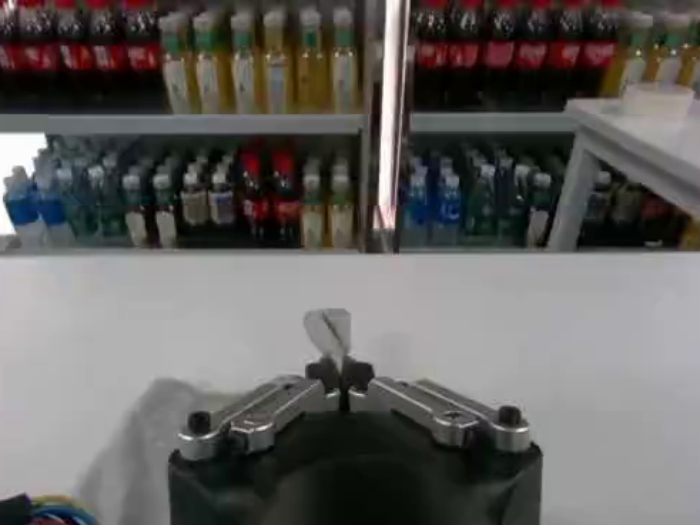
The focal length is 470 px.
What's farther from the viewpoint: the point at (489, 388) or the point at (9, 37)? It would be the point at (9, 37).
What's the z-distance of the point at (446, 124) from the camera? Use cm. 104.6 centimetres, roughly.
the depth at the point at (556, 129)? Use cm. Estimated at 106.8 centimetres.
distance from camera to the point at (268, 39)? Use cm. It's roughly 98.3 centimetres from the lens.
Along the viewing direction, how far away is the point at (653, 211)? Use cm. Roughly 117.7 centimetres.
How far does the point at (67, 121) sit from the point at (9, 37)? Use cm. They're about 19.3 centimetres apart.
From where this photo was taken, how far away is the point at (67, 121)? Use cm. It's 100.6 centimetres away.
